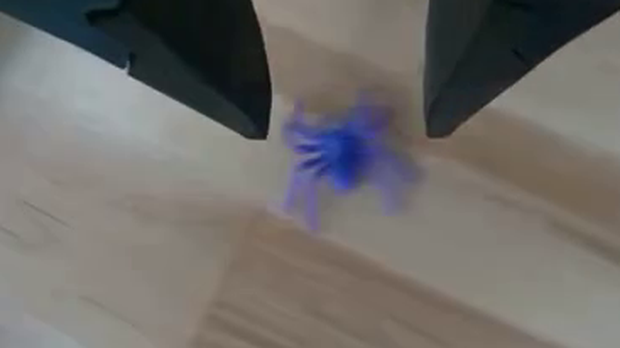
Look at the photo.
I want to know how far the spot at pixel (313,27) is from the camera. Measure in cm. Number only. 14.3
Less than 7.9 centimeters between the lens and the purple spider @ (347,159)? No.
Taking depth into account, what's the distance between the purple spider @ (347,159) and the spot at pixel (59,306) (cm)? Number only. 7.3
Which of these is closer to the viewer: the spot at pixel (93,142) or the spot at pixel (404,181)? spot at pixel (404,181)
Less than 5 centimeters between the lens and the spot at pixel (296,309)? No.
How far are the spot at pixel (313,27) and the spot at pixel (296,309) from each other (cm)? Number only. 7.1
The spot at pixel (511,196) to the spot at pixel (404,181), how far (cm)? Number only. 2.4
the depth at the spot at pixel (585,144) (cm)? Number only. 11.7
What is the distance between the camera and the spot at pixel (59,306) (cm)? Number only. 13.2
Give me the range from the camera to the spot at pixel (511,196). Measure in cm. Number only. 11.7
